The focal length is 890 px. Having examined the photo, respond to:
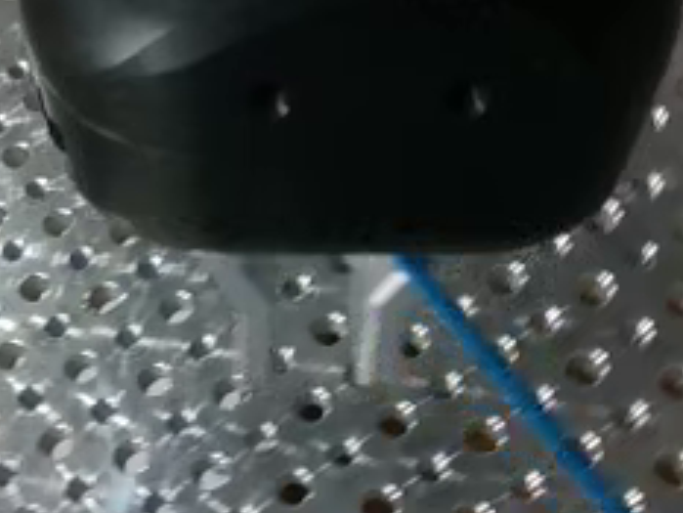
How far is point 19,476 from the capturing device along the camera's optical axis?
20.7 centimetres

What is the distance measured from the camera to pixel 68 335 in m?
0.224

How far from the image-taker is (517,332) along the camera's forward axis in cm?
21.5

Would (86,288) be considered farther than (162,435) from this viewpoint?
Yes

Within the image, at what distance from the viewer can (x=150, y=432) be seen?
0.210 metres

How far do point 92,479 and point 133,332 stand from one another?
39 millimetres

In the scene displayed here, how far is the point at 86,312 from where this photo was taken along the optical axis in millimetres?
227

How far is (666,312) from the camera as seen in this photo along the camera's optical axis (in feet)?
0.703

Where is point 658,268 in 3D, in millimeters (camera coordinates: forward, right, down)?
(219, 74, 3)

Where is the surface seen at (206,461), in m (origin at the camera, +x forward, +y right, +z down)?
(0.206, -0.032, 0.048)

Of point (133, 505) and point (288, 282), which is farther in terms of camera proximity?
point (288, 282)

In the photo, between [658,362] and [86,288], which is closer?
[658,362]

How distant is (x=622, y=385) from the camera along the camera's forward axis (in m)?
0.207

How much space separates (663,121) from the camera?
23.7 centimetres

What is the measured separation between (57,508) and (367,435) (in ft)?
0.248

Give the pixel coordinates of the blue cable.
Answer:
(561, 444)

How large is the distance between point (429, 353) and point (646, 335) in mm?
49

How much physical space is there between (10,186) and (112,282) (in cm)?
4.7
